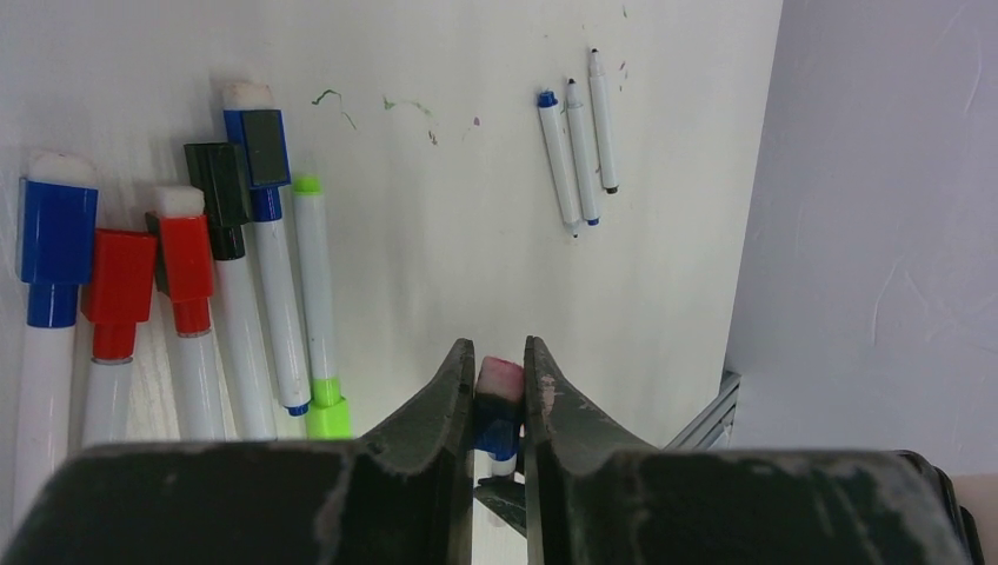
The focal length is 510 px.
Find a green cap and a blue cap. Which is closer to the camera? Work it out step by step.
Green cap: pixel (327, 417), depth ≈ 18.7 cm
Blue cap: pixel (60, 206), depth ≈ 11.7 cm
Depths: 11.7 < 18.7
Answer: blue cap
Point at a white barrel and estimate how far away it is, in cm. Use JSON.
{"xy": [46, 370], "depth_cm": 12.3}
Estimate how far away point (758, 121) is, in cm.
51.9
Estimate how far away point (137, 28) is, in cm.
12.9
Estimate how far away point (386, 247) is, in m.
0.203
